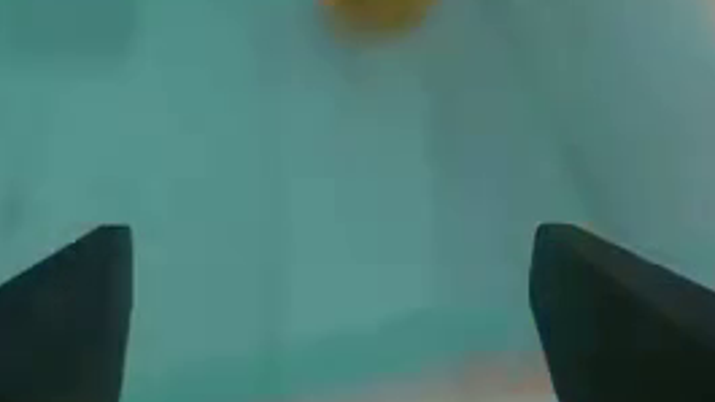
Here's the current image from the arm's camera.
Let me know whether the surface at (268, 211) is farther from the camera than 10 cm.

yes

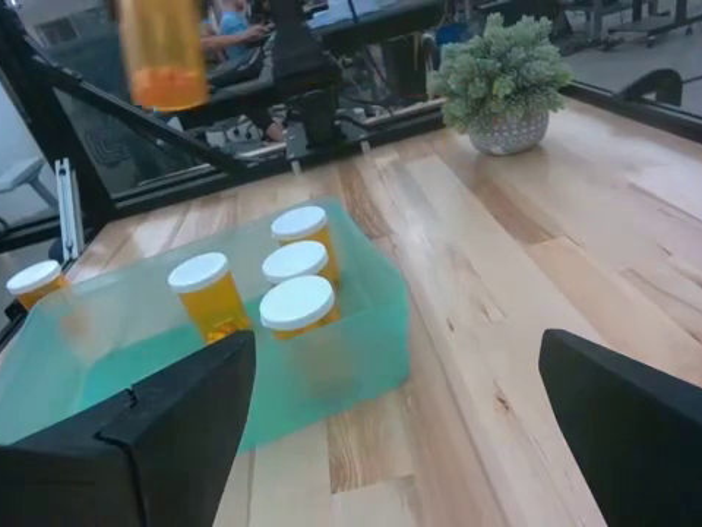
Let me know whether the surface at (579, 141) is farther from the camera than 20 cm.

yes

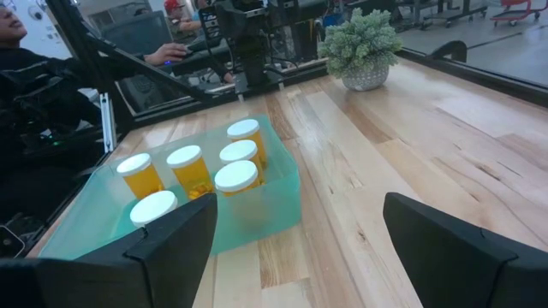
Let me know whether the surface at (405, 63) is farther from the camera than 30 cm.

yes

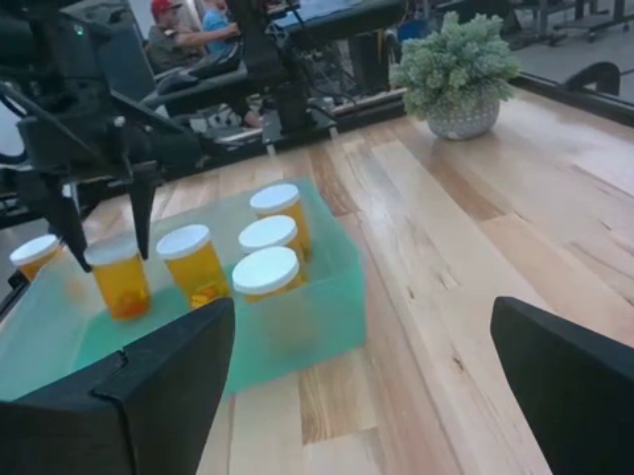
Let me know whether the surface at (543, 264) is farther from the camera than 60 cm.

no

